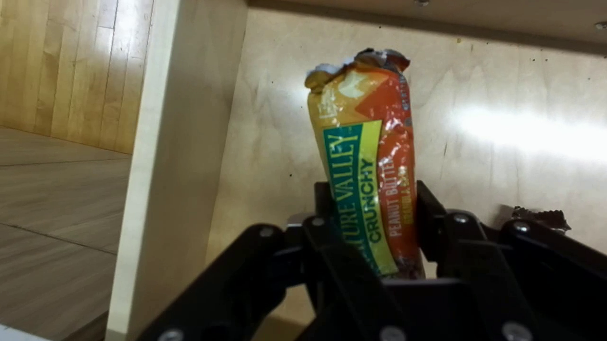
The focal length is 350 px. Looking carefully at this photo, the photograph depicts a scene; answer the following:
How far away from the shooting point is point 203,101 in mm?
223

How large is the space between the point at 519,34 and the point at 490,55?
21mm

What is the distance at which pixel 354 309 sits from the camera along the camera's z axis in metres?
0.075

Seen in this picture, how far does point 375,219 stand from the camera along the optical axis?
0.148m

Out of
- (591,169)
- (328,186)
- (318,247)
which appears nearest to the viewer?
(318,247)

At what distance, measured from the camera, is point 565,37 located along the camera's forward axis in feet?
0.719

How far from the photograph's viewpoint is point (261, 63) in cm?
26.1

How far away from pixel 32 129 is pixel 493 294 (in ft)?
4.566

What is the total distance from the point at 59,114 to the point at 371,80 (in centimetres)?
125.6

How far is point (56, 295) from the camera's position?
25.9 centimetres

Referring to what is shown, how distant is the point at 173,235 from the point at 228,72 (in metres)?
0.118

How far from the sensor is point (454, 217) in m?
0.127

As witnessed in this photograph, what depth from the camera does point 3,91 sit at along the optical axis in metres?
1.126

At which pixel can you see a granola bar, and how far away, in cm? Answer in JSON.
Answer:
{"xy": [367, 161], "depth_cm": 14.4}

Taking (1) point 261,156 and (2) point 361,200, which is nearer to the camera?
(2) point 361,200

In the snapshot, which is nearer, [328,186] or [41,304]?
[328,186]

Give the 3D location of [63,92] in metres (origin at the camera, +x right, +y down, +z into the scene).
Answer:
(-0.752, -0.244, 1.092)

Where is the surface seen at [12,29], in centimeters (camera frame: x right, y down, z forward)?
(-92.7, -44.9, 110.7)
